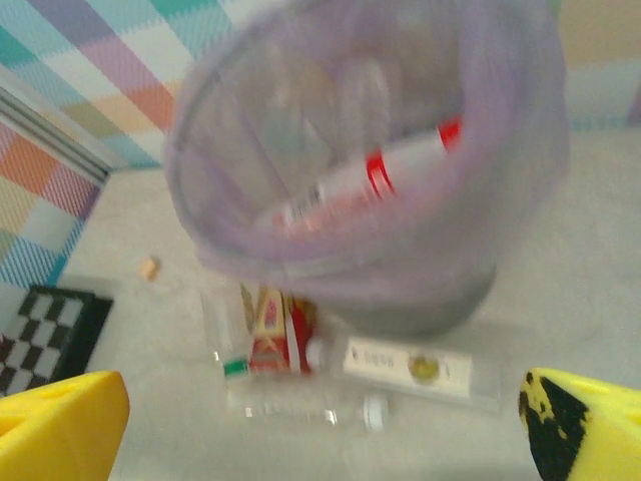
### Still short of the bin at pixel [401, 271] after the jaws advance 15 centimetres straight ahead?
no

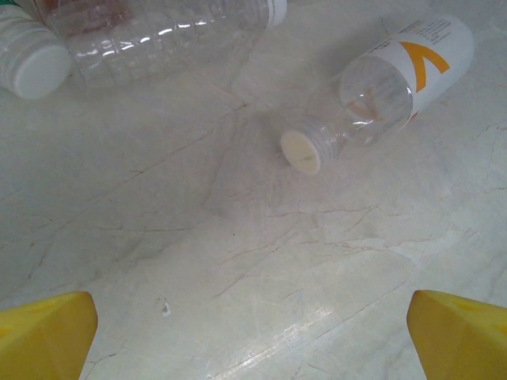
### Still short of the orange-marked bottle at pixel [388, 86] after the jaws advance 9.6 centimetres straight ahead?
yes

